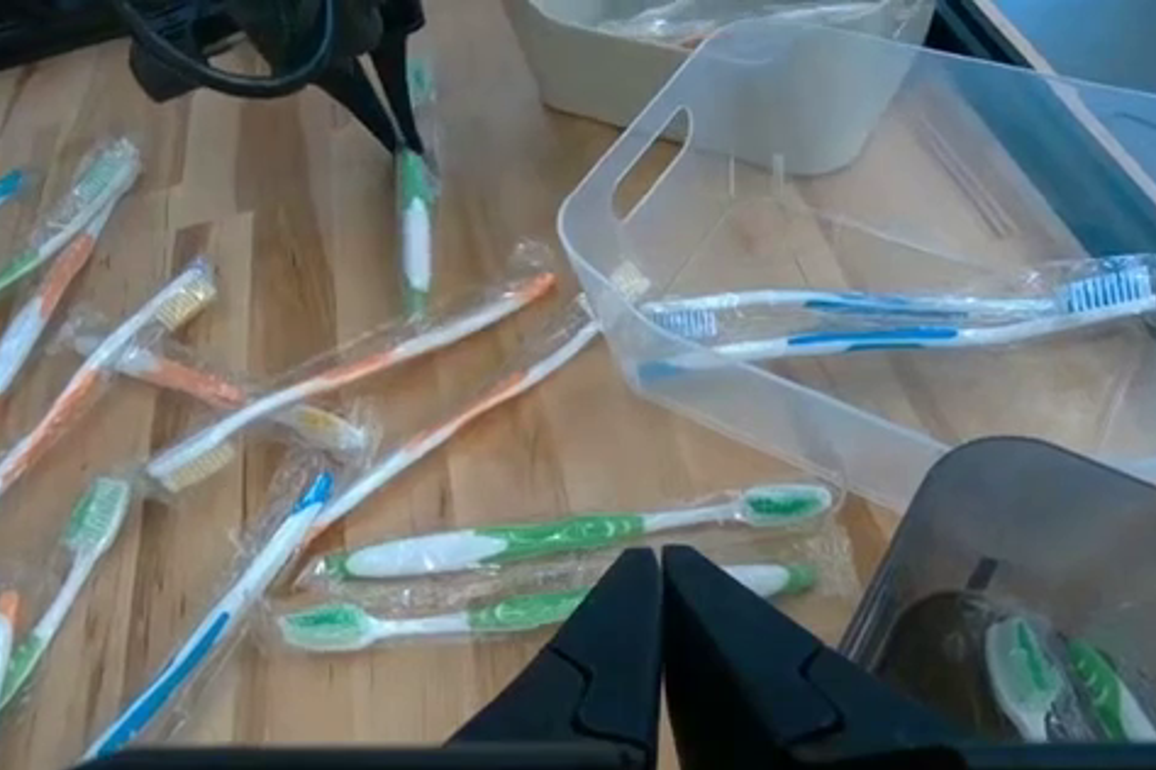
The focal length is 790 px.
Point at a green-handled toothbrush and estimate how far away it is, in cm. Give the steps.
Pixel: (776, 503)
Endpoints: (320, 569), (832, 497)
Apparent span = sqrt((832 - 320)**2 + (569 - 497)**2) = 517 px
Actual span ~ 18.7 cm
Depth = focal length * actual span / apparent span = 790 * 18.7 / 517 = 28.6 cm
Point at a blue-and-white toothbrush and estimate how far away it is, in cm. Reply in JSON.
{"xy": [262, 571], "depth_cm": 28.8}
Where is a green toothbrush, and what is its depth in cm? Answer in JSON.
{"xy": [98, 512], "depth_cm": 31.4}
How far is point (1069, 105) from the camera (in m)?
0.261
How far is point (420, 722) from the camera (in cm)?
26.0
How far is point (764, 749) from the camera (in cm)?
6.1
